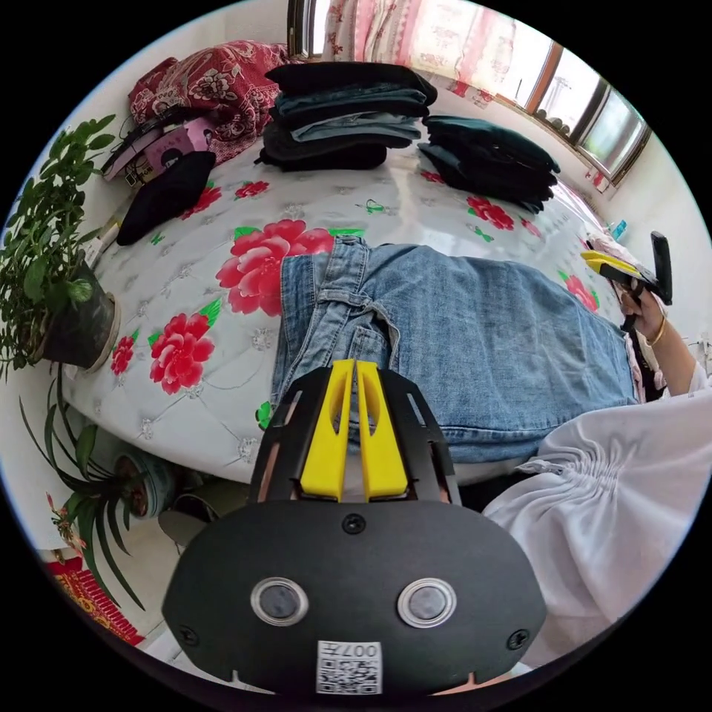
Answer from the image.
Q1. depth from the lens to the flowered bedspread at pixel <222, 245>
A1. 348 mm

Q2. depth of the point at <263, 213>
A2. 379 mm

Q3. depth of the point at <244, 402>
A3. 269 mm

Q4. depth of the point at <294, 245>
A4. 354 mm

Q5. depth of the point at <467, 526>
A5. 44 mm

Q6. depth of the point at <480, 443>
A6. 252 mm

